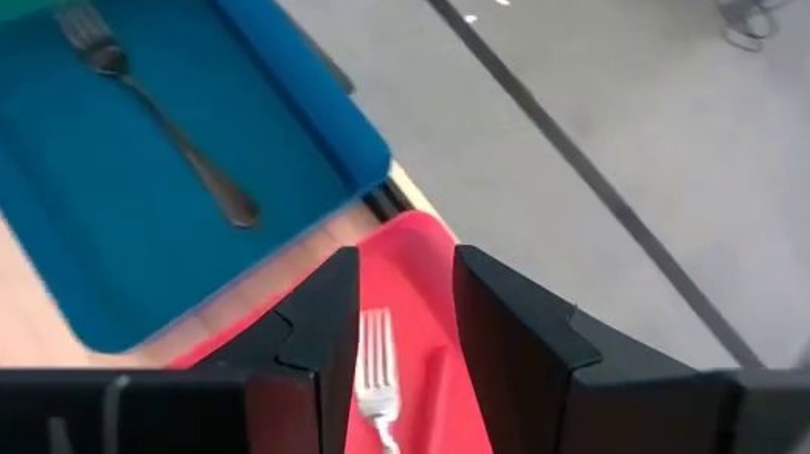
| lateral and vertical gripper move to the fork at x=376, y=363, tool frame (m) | left: 0.004, down: 0.156 |
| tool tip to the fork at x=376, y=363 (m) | 0.215 |
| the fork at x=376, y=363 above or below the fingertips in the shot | below |
